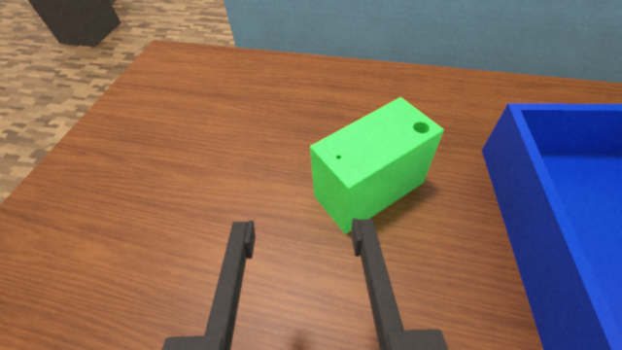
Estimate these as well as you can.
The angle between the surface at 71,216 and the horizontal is 0 deg.
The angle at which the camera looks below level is 53 deg.
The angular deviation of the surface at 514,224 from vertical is 0 deg.
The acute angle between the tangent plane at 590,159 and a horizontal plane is 0 deg.
